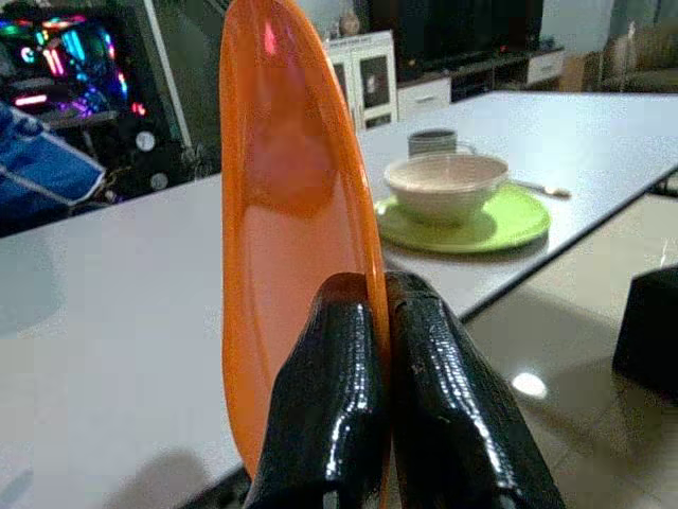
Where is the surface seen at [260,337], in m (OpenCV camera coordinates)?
(-0.039, 0.043, 0.211)

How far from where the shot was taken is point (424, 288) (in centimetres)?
7.7

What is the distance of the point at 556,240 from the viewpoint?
1.512 feet

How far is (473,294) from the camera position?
0.39 meters

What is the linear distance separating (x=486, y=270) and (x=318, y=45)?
0.37 metres

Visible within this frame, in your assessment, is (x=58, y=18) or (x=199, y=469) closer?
(x=199, y=469)

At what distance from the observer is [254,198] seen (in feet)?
0.67

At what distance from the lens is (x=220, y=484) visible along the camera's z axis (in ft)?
0.82

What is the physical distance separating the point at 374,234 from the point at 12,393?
402 mm

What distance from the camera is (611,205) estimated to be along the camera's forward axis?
1.691ft

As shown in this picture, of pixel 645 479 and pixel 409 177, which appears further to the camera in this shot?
pixel 645 479

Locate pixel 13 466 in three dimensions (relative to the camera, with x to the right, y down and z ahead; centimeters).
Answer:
(-21.6, 14.3, 28.3)

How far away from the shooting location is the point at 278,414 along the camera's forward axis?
0.06 metres

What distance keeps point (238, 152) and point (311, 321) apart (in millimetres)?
157

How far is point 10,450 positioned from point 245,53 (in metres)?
0.32

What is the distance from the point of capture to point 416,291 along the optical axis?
2.96 inches

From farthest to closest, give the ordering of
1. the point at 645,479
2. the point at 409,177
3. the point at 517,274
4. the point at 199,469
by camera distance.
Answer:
the point at 645,479, the point at 409,177, the point at 517,274, the point at 199,469
